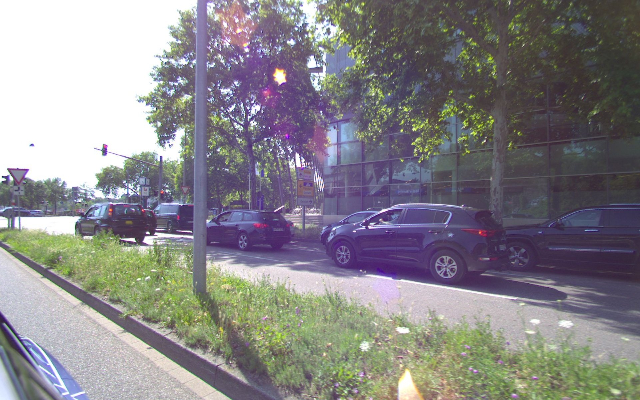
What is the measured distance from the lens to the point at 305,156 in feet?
78.1

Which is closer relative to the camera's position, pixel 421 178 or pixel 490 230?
pixel 490 230

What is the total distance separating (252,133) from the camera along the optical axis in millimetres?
21705

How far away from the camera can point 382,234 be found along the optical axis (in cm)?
781

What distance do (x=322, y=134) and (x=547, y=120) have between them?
523 inches

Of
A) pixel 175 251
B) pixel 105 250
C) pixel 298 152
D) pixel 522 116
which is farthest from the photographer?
pixel 298 152

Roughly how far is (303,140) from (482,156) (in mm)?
15014

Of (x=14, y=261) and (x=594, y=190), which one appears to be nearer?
(x=14, y=261)

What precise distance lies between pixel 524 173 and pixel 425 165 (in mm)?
12877

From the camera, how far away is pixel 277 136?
23.1 m

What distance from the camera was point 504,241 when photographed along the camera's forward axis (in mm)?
6179

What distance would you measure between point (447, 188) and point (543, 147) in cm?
4682

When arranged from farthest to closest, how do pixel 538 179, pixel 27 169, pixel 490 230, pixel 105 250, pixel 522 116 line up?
pixel 538 179
pixel 522 116
pixel 27 169
pixel 105 250
pixel 490 230

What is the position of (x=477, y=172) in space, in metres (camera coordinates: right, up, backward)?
(13.53, 2.17, -27.65)

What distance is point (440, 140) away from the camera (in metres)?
18.4

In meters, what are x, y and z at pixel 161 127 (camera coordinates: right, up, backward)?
(-9.56, 4.31, -20.75)

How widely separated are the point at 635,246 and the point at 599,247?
0.60 m

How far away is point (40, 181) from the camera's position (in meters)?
78.9

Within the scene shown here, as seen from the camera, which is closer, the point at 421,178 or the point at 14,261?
the point at 14,261

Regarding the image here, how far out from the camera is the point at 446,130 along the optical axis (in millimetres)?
17536

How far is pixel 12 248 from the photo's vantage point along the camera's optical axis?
33.3ft

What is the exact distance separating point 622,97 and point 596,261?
5.02m

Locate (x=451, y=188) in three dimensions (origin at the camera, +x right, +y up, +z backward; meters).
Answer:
(27.86, 2.10, -67.73)
